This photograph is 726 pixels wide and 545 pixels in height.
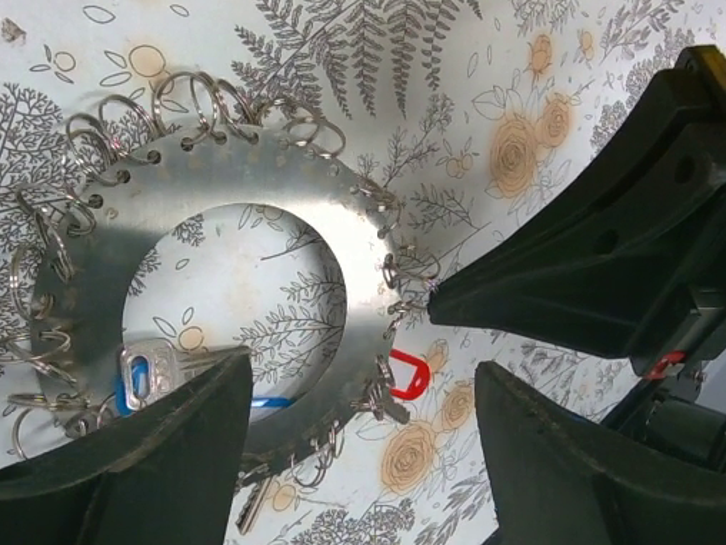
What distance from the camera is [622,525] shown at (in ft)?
0.204

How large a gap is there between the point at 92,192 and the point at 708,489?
0.582 ft

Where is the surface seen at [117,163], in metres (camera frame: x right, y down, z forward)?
(-0.078, -0.034, 0.180)

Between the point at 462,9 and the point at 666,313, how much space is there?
16.6 centimetres

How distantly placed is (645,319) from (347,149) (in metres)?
0.134

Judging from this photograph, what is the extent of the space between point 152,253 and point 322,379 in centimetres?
9.1

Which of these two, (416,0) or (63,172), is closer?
(63,172)

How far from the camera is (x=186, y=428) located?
0.096m

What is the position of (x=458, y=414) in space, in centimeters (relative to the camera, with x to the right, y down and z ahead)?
(5.5, 8.1, 31.8)

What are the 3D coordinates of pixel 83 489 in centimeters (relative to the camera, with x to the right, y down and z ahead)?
(-3.2, 2.5, 6.3)

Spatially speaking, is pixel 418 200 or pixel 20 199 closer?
pixel 20 199

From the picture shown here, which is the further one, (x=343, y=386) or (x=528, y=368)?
(x=528, y=368)

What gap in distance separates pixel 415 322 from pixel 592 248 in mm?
113

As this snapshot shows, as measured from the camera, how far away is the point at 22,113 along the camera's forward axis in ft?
0.539

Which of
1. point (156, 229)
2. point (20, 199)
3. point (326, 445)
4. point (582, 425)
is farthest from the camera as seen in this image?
point (326, 445)

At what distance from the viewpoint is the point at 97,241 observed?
0.180 metres

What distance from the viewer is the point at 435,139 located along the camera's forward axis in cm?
26.8

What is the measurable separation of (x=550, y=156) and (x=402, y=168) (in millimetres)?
117

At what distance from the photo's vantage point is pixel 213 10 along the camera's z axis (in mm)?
194

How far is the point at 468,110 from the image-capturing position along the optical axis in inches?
11.00

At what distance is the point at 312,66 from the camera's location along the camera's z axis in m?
0.221

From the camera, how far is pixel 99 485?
0.219 ft

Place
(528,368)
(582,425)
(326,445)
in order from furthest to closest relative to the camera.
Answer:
(528,368) > (326,445) > (582,425)
